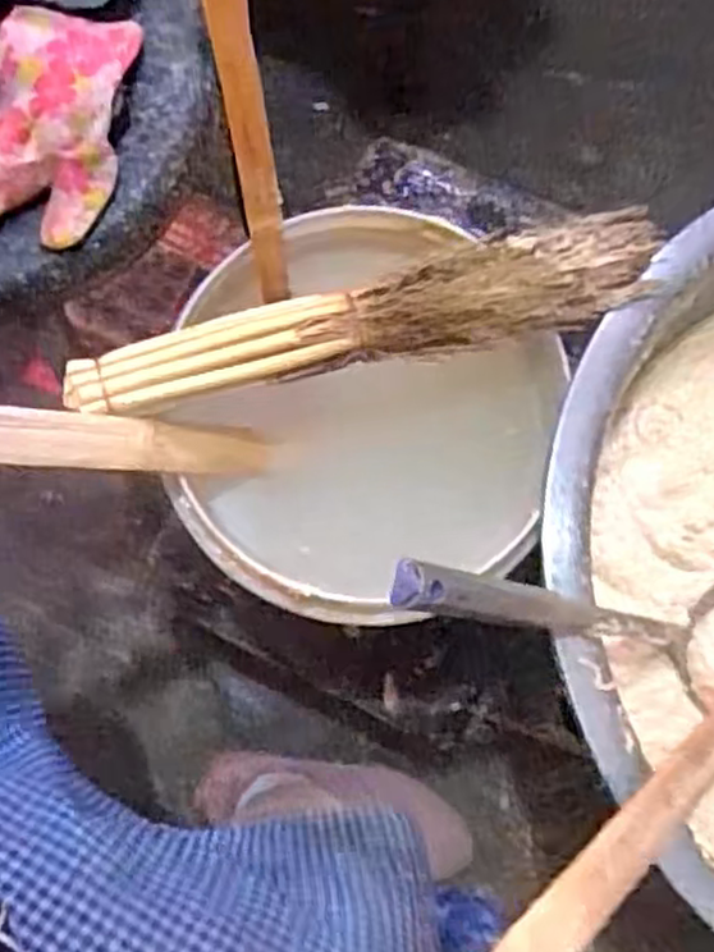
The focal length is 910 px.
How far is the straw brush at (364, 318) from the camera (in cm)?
53.1
